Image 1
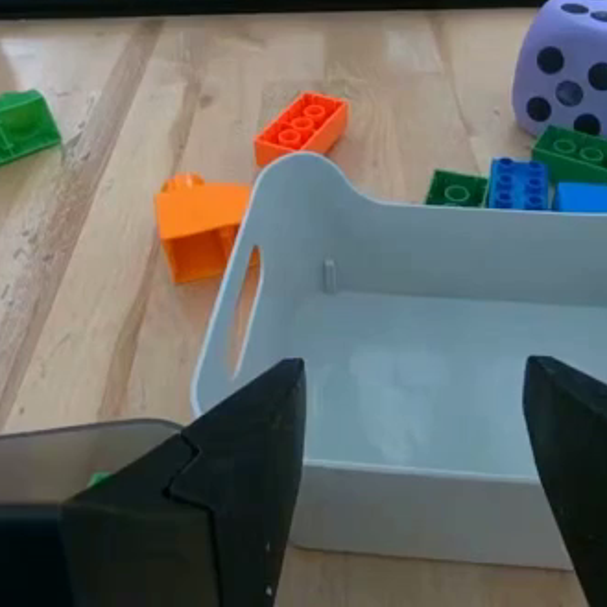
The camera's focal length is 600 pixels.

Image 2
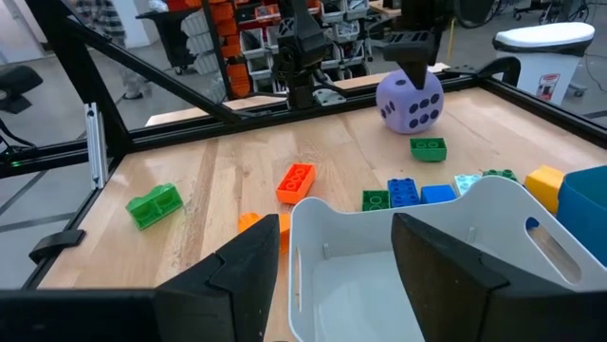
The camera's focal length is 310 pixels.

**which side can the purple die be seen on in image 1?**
Right

